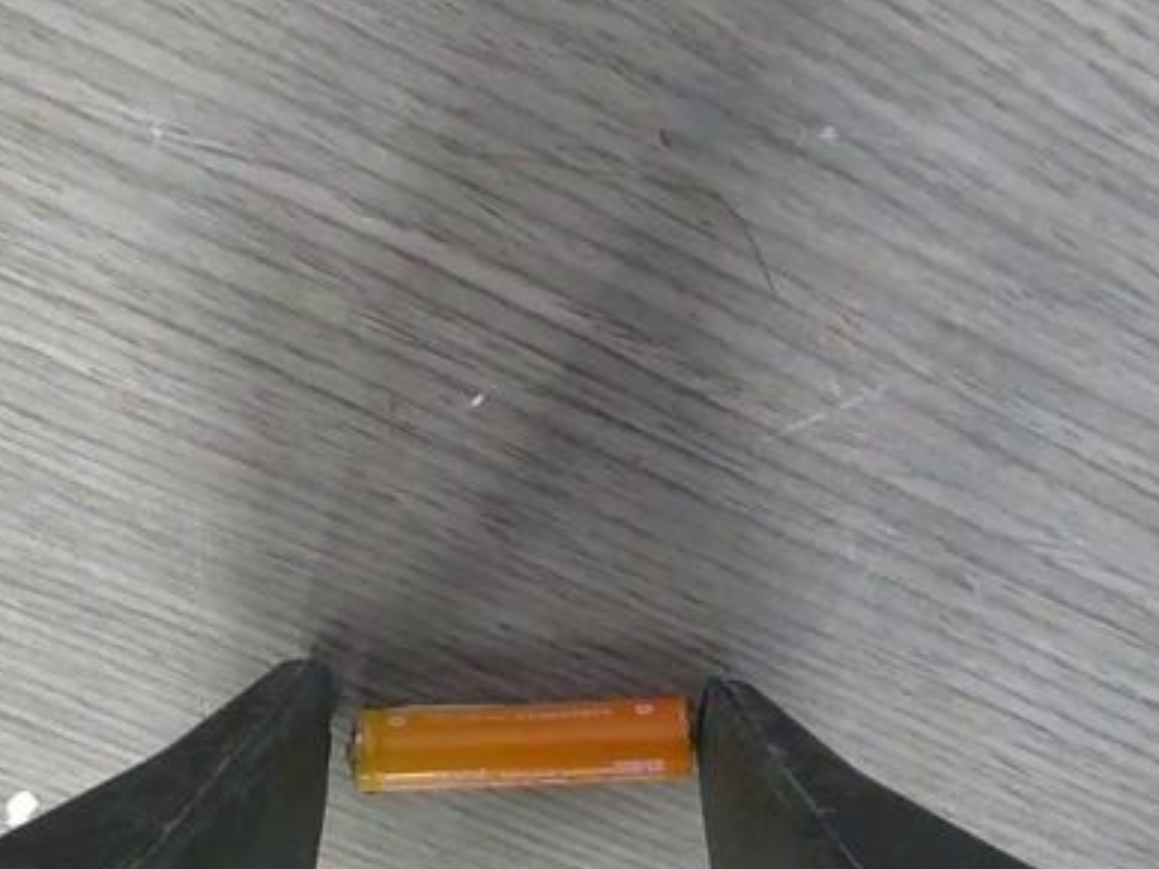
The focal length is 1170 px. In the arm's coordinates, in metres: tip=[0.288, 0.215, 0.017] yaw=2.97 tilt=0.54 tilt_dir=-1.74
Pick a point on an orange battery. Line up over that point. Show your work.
Orange battery: at (539, 745)
Spot straight below the gripper: (511, 692)
Gap right in the picture ≈ 0.004 m
Gap up in the picture ≈ -0.004 m
Picture right, in the arm's axes = (cos(yaw), sin(yaw)) = (cos(2.97), sin(2.97)) = (-0.985, 0.171)
Picture up, in the arm's axes = (-sin(yaw), cos(yaw)) = (-0.171, -0.985)
Move = gap right * picture right + gap up * picture up = 0.004 * (-0.985, 0.171) + (-0.004) * (-0.171, -0.985) = (-0.003, 0.005) m
Goal = tip + move = (0.288, 0.215) + (-0.003, 0.005) = (0.285, 0.220) m
Length of the move = sqrt((-0.003)^2 + 0.005^2) = 0.006 m
Lined up before moving (within 0.02 m)? 0.006 < 0.02, so yes
